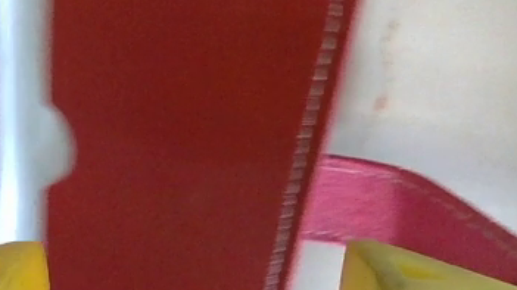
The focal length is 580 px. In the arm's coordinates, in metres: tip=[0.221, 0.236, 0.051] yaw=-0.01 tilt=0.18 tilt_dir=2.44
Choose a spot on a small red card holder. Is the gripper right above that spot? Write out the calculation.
Small red card holder: at (201, 43)
Spot straight below the gripper: (214, 177)
Gap right in the image ≈ -0.003 m
Gap up in the image ≈ 0.029 m
Image right, in the arm's axes = (cos(yaw), sin(yaw)) = (cos(-0.01), sin(-0.01)) = (1.000, -0.010)
Image up, in the arm's axes = (-sin(yaw), cos(yaw)) = (0.010, 1.000)
Move = gap right · image right + gap up · image up = -0.003 · (1.000, -0.010) + 0.029 · (0.010, 1.000) = (-0.003, 0.029) m
Goal = tip + move = (0.221, 0.236) + (-0.003, 0.029) = (0.218, 0.265) m
Distance to move = √((-0.003)² + 0.029²) = 0.029 m
Lined up (within 0.02 m)? 0.029 ≥ 0.02, so no
